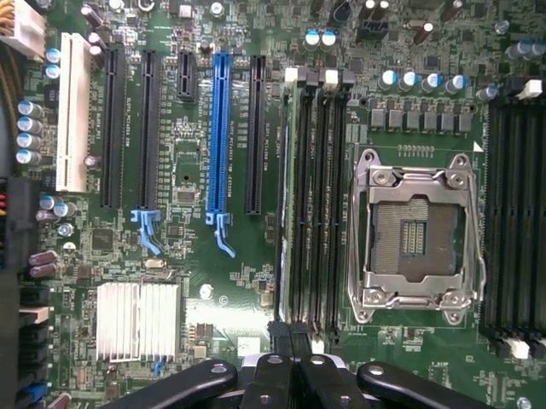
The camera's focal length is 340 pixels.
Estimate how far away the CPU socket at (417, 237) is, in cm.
20.2
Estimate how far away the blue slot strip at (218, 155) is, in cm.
19.1
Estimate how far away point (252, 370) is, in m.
0.10
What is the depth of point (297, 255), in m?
0.20
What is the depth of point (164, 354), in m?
0.19
